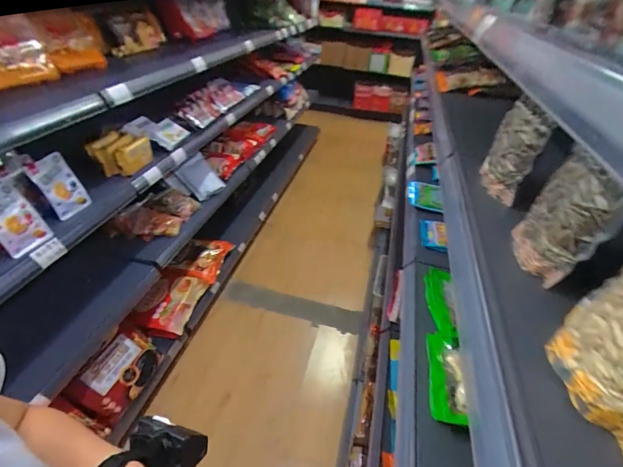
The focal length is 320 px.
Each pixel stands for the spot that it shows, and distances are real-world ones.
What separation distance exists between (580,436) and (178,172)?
162.3 centimetres

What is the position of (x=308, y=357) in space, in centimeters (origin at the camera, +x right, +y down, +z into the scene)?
(-1.4, 58.8, 153.5)

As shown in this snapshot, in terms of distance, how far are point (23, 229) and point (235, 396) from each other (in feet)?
3.397

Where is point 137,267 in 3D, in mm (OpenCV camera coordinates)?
(-645, 127, 1200)

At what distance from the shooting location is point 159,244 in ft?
4.327

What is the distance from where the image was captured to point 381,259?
174.4cm

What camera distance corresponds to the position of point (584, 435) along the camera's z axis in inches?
10.77

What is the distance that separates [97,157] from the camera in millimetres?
1038

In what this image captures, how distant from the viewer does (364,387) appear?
1.286 metres

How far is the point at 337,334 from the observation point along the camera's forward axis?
1656 mm

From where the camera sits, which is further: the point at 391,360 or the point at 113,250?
the point at 113,250

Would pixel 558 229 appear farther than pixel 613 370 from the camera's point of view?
Yes

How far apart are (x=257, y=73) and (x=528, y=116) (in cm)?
198.5

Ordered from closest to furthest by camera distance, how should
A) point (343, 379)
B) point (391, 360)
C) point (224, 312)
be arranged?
point (391, 360)
point (343, 379)
point (224, 312)

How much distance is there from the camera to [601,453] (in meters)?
0.263

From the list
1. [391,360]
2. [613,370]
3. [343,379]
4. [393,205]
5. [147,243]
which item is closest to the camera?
[613,370]

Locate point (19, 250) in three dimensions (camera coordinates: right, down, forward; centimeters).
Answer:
(-68.1, 3.9, 75.4)

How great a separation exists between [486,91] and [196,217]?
4.099ft

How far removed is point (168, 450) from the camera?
0.278 meters

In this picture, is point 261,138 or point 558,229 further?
point 261,138

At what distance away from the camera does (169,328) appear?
1.387 meters

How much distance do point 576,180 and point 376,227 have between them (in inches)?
74.71

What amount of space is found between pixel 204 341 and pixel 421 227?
1172 millimetres
